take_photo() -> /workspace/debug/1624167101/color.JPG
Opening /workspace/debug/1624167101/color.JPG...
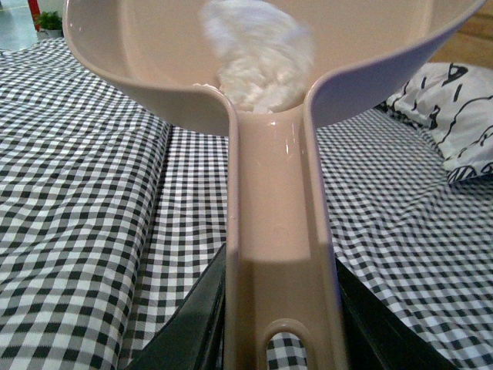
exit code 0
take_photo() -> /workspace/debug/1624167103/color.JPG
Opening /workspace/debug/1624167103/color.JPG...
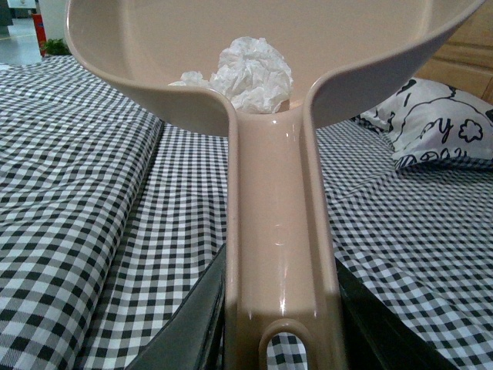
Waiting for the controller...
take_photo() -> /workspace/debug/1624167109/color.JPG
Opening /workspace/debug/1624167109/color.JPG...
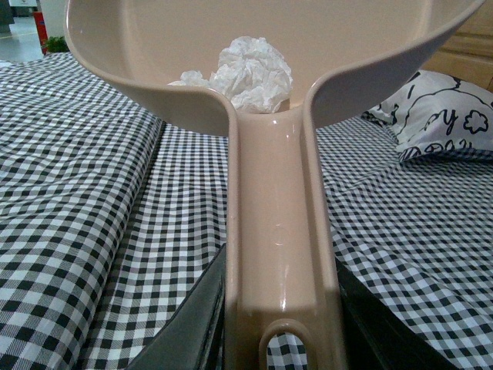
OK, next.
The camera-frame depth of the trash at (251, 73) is 15.6 cm.
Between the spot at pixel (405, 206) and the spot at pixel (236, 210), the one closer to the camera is the spot at pixel (236, 210).
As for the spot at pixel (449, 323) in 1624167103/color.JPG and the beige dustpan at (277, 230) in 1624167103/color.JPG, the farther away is the spot at pixel (449, 323) in 1624167103/color.JPG.
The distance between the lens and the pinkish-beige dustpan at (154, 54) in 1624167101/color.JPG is 19.8 cm.
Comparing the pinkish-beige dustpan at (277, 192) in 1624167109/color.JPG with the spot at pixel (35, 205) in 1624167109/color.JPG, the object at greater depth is the spot at pixel (35, 205) in 1624167109/color.JPG.
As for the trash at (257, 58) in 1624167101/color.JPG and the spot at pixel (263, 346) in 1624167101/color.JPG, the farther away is the trash at (257, 58) in 1624167101/color.JPG.
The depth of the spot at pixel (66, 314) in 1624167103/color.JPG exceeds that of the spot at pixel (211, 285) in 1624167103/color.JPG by 20.3 cm.
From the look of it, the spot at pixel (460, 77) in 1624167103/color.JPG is 103.8 cm from the camera.
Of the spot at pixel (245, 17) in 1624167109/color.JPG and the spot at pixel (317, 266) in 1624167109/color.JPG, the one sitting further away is the spot at pixel (245, 17) in 1624167109/color.JPG.
